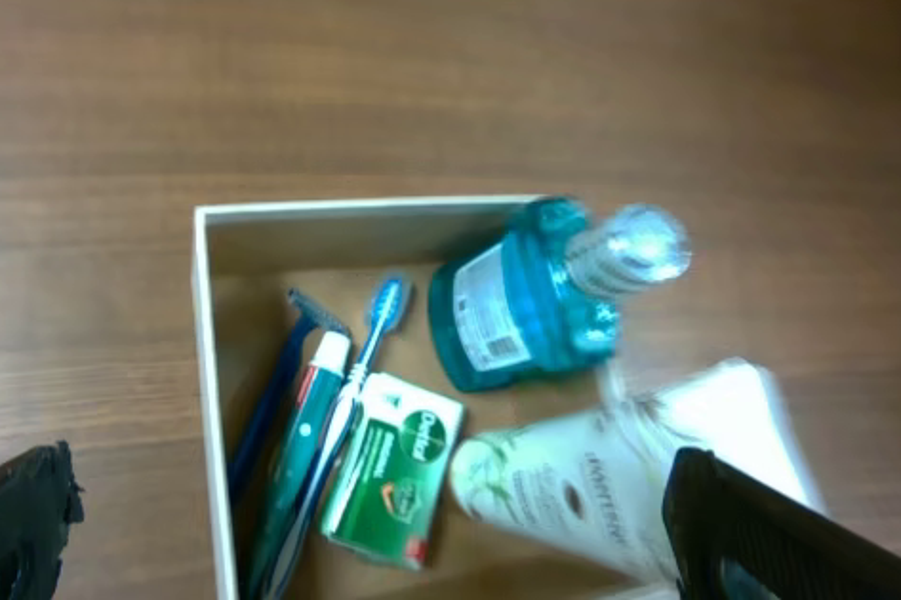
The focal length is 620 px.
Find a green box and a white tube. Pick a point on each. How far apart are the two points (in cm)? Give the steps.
Green box: pixel (391, 475), depth ~ 31.9 cm
White tube: pixel (612, 484), depth ~ 21.3 cm
Offset in the image plane ~ 8.1 cm
Depth offset = 31.9 - 21.3 = 10.6 cm
Total distance = sqrt(offset in the image plane**2 + depth offset**2) = sqrt(8.1**2 + 10.6**2) = 13.3 cm
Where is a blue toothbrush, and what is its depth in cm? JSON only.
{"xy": [376, 326], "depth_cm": 36.2}
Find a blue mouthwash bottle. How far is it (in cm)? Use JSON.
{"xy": [526, 303], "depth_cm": 28.1}
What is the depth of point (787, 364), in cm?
46.2
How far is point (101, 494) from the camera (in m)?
0.307
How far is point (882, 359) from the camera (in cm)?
49.3
